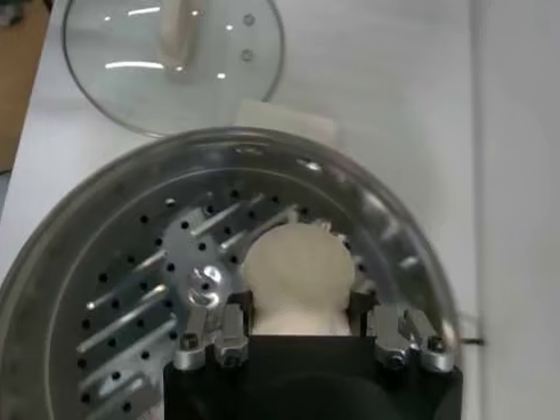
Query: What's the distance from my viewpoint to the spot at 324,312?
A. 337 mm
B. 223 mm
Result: B. 223 mm
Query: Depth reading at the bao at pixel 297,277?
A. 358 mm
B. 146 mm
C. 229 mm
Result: C. 229 mm
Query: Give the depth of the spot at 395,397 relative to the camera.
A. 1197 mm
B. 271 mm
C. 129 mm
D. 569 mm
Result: C. 129 mm
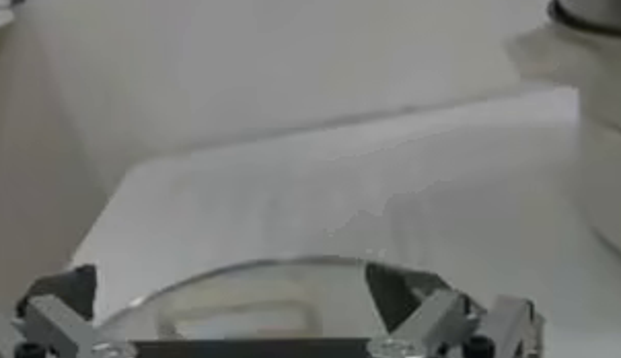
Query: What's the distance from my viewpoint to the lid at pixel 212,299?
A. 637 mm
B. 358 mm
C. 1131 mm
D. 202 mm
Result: B. 358 mm
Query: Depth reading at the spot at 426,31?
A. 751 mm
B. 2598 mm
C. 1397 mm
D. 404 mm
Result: A. 751 mm
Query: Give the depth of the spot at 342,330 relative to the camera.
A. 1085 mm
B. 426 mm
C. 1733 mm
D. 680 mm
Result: B. 426 mm
